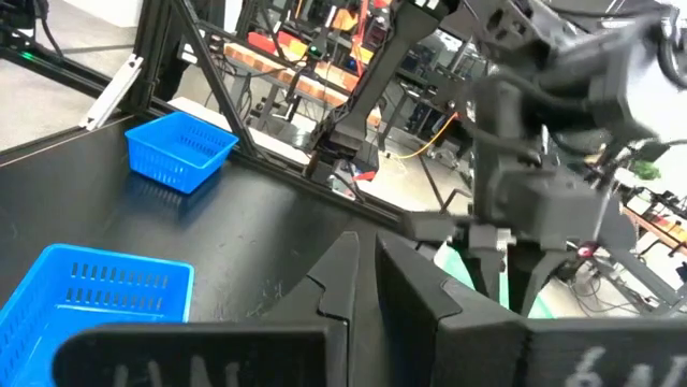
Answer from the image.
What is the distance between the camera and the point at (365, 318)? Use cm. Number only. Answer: 45.4
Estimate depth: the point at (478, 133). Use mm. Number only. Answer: 219
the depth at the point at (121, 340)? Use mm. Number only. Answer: 34
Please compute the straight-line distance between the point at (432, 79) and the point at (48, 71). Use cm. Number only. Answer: 359.2
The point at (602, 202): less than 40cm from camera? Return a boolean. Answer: true
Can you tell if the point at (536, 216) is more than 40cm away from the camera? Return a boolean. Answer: false
